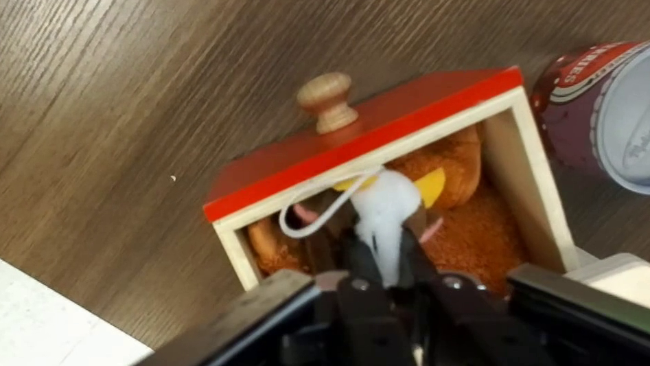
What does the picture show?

A gripper reaches into a small wooden drawer with a red front that holds brown plush items and something white with a loop, on a dark wood-grain surface beside a can.

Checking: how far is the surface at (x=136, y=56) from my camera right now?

roughly 252 mm

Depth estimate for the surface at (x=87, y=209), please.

roughly 268 mm

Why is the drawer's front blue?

It isn't blue; it's red.

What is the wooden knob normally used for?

It is used for pulling a drawer open and pushing it shut.

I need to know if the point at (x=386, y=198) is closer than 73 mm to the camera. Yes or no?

no

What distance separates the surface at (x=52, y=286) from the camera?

roughly 276 mm

